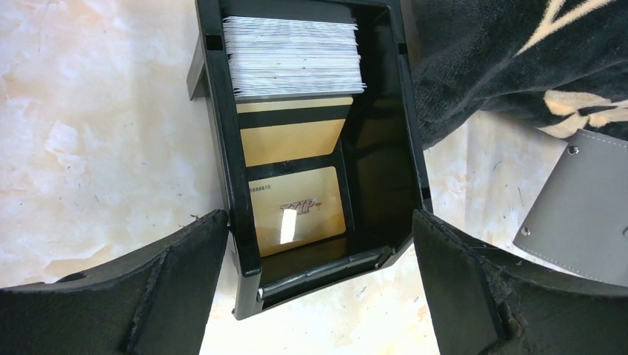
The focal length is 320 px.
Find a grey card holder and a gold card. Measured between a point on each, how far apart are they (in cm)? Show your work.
Grey card holder: at (572, 233), depth: about 24.2 cm
Gold card: at (295, 199), depth: about 23.7 cm
Offset across the image: about 21.3 cm
Depth offset = 24.2 - 23.7 = 0.5 cm
Total distance = sqrt(offset across the image^2 + depth offset^2) = sqrt(21.3^2 + 0.5^2) = 21.3 cm
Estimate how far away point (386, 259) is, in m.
0.222
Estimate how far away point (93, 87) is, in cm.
18.6
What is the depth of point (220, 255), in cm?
13.8
